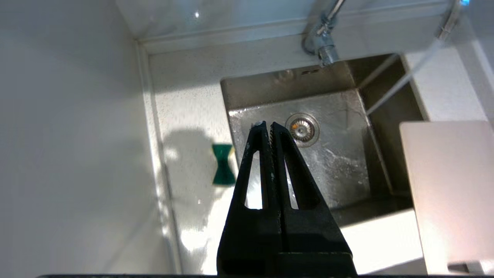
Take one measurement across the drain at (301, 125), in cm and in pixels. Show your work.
Actual size ~ 11.6 cm
Edge pixels: (294, 114), (313, 143)
Size in the image = sqrt((313 - 294)**2 + (143 - 114)**2) = 35 px
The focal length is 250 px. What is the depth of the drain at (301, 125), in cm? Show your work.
Depth = focal length * actual size / size in the image = 250 * 11.6 / 35 = 82.9 cm
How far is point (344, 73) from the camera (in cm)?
76.1
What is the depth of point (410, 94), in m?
0.686
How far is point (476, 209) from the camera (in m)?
0.631
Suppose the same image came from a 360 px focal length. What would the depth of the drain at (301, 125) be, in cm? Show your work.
Depth = focal length * actual size / size in the image = 360 * 11.6 / 35 = 119.3 cm
